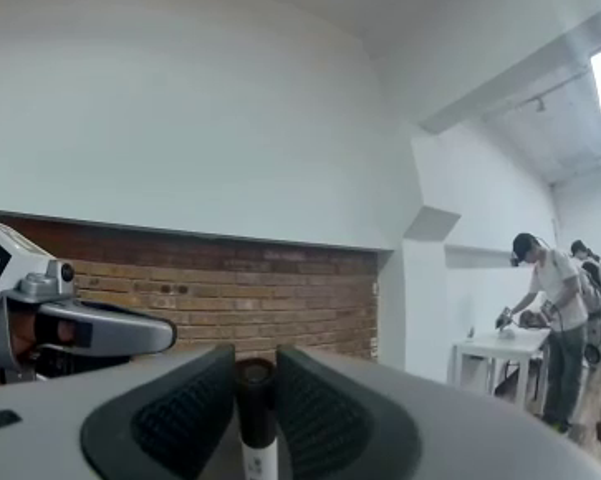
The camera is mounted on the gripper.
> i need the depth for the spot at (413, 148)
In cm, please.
Looking through the camera, the spot at (413, 148) is about 128.9 cm away.
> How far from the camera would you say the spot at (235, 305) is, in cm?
The spot at (235, 305) has a depth from the camera of 105.0 cm.
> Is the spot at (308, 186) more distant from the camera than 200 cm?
No.
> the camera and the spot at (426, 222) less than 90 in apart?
Yes.
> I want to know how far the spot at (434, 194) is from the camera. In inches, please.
The range from the camera to the spot at (434, 194) is 51.0 in.
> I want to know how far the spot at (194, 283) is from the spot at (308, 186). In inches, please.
The actual distance between the spot at (194, 283) and the spot at (308, 186) is close to 26.7 in.
